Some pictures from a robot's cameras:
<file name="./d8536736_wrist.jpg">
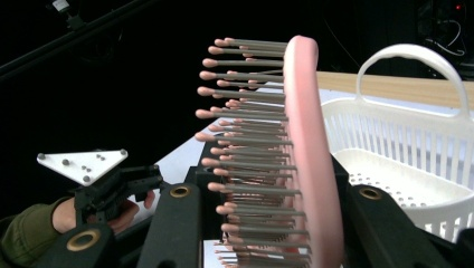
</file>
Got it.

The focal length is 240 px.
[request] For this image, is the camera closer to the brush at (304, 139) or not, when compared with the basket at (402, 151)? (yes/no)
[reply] yes
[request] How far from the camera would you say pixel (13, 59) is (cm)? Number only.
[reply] 77.5
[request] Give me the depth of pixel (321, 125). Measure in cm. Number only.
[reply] 6.7
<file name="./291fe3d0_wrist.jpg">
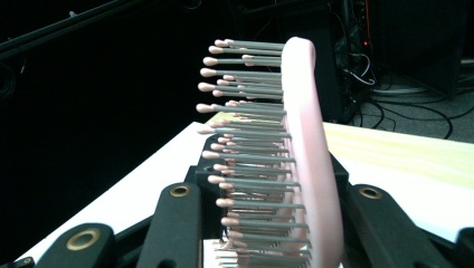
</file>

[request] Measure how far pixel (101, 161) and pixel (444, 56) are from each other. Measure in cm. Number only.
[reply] 160.2
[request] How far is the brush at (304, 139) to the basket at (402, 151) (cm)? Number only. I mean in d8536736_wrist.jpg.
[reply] 22.8
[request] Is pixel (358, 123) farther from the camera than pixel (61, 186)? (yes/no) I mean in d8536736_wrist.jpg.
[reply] no
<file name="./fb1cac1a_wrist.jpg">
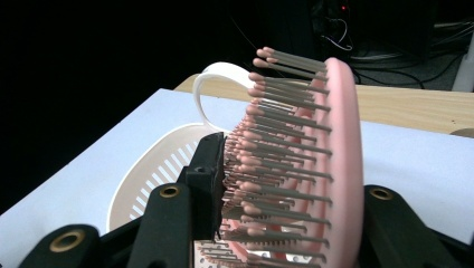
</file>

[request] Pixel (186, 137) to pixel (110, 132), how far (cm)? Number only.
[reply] 34.3
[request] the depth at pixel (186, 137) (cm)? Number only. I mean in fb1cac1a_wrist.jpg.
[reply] 22.0
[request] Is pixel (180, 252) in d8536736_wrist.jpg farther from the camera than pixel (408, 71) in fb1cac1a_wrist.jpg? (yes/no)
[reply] no
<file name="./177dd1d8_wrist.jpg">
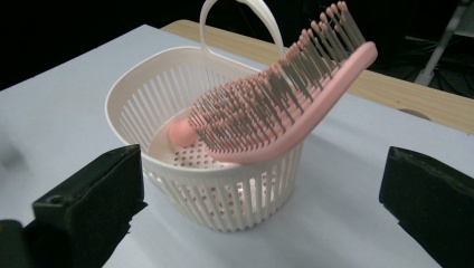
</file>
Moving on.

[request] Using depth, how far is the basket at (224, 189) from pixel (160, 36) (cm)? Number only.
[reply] 43.9
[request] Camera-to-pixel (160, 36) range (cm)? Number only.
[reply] 49.2
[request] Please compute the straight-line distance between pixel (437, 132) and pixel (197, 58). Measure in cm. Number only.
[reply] 26.2
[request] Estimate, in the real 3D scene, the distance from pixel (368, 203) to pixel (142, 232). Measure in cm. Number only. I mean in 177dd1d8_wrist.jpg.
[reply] 20.0
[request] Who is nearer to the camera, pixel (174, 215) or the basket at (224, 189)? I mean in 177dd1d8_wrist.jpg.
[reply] basket at (224, 189)
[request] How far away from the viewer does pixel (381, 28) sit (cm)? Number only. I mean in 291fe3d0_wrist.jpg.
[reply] 142.0
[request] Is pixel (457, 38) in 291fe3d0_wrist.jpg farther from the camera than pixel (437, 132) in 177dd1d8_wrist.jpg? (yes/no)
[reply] yes
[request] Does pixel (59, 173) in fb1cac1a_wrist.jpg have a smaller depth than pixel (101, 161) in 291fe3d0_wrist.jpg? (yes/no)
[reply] yes
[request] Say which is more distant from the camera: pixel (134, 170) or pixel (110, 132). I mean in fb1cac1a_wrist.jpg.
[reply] pixel (110, 132)
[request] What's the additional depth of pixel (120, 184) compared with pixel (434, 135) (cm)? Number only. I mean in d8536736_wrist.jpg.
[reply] 13.2
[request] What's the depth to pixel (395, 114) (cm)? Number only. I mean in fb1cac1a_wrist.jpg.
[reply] 29.8
